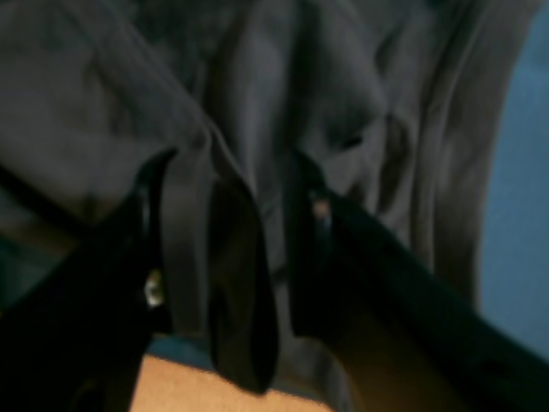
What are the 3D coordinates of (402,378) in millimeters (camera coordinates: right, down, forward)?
(19, 26, 66)

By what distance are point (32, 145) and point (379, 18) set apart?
0.488 feet

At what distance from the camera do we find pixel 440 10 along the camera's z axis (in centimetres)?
17.8

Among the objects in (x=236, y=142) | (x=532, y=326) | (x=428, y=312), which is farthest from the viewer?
(x=532, y=326)

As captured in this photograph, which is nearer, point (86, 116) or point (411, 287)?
point (411, 287)

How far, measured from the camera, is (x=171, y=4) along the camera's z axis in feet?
0.522

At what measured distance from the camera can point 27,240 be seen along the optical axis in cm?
18.3

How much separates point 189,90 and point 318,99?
1.90 inches

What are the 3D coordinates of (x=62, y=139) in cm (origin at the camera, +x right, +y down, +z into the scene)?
(-8.4, -2.7, 16.4)

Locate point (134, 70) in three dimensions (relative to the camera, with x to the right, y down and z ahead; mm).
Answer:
(-54, -52, 160)

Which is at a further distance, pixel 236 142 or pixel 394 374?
pixel 236 142

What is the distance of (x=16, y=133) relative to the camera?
16.6 cm

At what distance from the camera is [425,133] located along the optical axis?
0.183 metres

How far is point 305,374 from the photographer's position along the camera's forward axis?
0.529 feet

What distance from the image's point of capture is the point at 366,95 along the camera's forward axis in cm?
15.4

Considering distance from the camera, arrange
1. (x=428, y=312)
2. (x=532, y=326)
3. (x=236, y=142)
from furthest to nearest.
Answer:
(x=532, y=326)
(x=236, y=142)
(x=428, y=312)

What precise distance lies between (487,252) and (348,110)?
9.4cm

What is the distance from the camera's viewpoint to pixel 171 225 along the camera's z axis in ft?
0.281

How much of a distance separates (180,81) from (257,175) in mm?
46

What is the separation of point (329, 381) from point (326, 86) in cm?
10.6

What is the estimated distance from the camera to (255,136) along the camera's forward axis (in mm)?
158

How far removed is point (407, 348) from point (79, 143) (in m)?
0.146

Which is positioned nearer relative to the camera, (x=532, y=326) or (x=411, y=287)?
(x=411, y=287)
